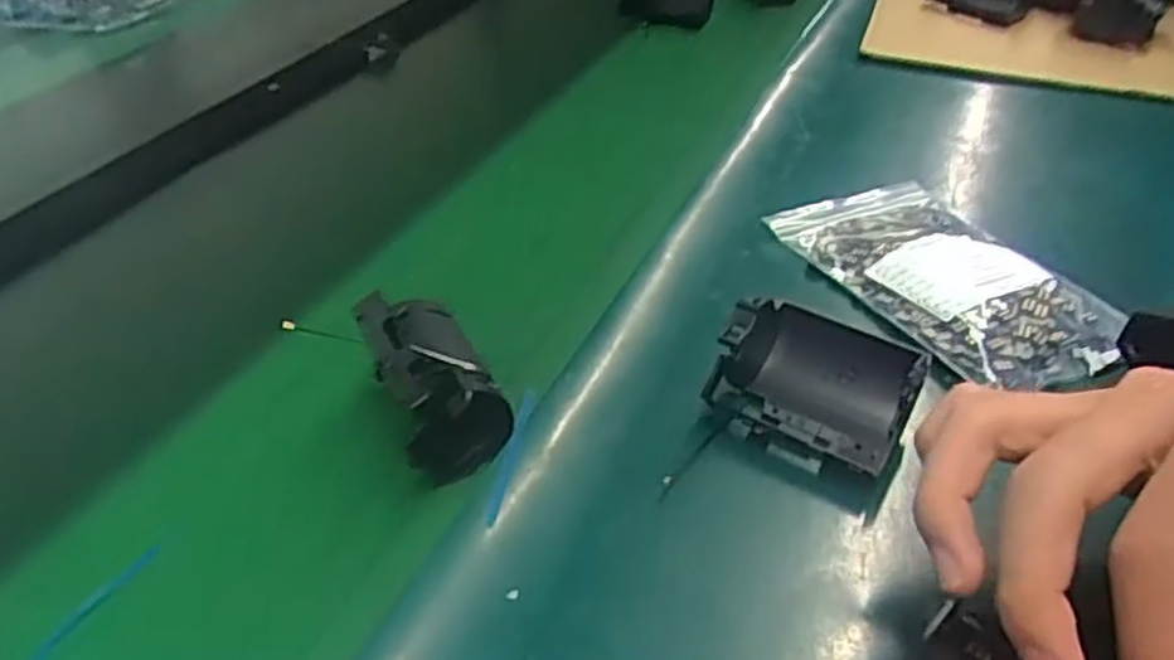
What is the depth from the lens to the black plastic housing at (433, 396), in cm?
35.3
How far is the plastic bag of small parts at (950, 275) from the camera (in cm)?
42.6
